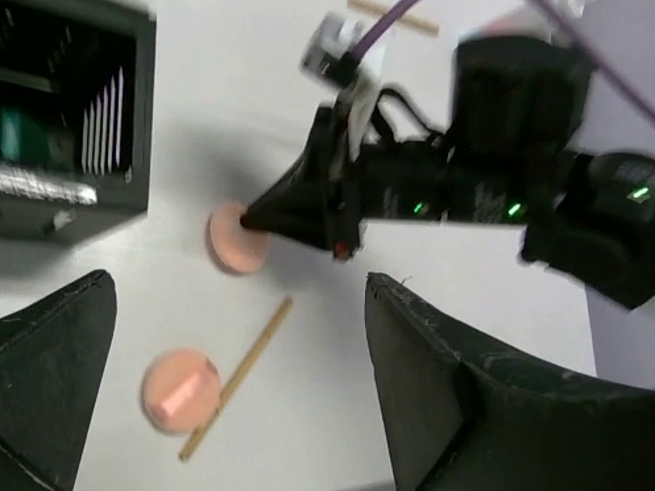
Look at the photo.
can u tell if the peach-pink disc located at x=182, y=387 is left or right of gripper left
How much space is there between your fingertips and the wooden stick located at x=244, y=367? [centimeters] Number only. 27.8
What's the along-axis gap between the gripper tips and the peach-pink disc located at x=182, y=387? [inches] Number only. 2.5
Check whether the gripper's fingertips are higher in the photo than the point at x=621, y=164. no
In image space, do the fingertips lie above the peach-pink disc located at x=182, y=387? yes
